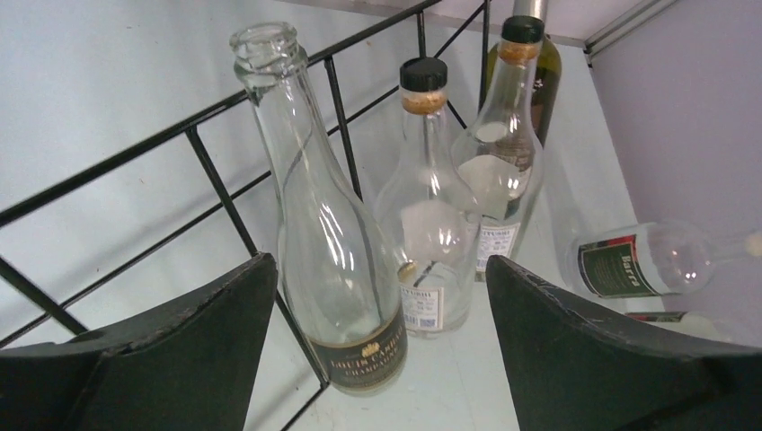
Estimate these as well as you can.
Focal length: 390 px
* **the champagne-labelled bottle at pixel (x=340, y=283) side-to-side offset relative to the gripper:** left: 2.4cm
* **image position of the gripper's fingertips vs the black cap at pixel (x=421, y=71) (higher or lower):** lower
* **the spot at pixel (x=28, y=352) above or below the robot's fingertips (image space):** below
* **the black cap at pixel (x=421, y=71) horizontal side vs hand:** right
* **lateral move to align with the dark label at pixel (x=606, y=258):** right: 28.5cm
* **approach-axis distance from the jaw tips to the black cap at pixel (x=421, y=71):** 12.4cm
